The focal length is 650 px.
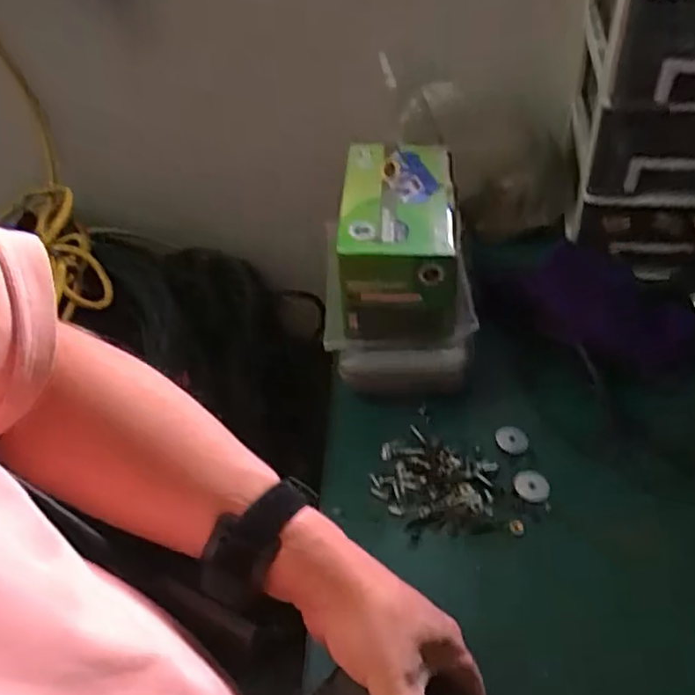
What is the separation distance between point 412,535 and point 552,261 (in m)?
0.374

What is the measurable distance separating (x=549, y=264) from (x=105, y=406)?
544mm

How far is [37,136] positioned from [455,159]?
1.659 ft

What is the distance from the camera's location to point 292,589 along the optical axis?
0.350 m

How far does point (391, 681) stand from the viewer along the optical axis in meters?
0.308

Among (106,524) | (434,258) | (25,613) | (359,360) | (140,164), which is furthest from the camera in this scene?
(140,164)

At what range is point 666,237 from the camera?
676mm

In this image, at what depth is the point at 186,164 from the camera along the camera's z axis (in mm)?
1126

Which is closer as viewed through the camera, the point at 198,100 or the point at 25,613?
the point at 25,613

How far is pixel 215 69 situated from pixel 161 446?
74.9cm

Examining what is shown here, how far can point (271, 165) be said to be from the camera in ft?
3.453

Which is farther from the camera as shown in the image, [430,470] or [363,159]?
[363,159]

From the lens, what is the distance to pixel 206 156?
1.084 m

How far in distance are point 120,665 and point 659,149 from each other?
2.025 ft

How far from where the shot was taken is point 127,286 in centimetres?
88.0

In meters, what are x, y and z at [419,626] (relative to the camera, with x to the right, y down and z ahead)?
(0.039, 0.150, 0.332)

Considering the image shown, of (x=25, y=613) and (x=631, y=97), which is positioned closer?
(x=25, y=613)

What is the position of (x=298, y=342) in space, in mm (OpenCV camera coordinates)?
(-69, -3, 969)

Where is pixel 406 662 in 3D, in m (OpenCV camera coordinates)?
(0.031, 0.162, 0.317)

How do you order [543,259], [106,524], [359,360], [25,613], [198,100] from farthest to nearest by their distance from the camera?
[198,100] > [543,259] > [359,360] > [106,524] > [25,613]

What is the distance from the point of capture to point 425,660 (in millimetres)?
329

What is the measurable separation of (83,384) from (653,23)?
52.5 centimetres

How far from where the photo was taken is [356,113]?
0.805 metres
